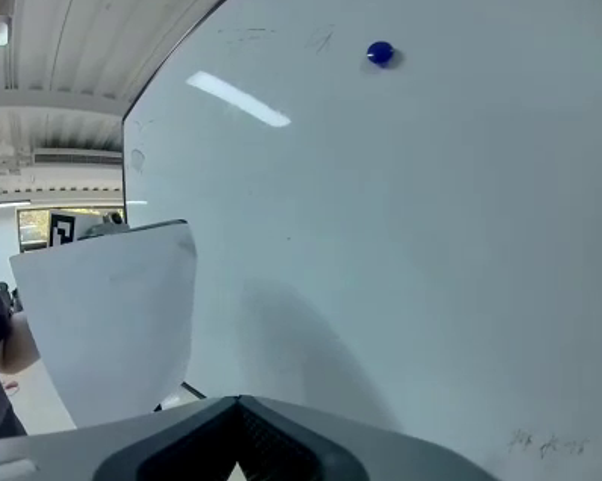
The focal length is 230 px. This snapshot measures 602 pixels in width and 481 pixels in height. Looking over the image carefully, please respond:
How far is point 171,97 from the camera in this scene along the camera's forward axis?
47.9 centimetres

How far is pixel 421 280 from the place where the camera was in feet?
0.727

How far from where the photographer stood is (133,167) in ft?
1.960

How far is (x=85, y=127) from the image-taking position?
1896mm

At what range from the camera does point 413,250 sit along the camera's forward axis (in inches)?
8.93

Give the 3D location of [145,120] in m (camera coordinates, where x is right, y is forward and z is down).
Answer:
(-0.424, 0.554, -0.377)

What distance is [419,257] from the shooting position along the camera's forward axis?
0.223 metres

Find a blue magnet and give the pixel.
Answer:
(380,53)

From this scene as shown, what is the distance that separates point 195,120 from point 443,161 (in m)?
0.436

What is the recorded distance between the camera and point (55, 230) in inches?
7.41

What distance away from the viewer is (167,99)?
19.33 inches

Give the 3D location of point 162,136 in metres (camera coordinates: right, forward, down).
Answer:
(-0.328, 0.499, -0.277)

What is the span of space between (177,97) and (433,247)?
0.585 meters
